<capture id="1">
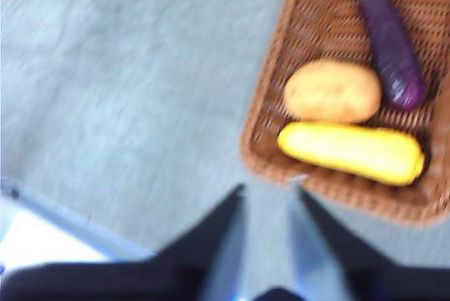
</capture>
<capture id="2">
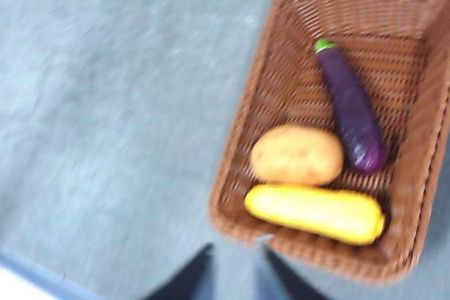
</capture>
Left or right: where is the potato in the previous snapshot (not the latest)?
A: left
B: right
B
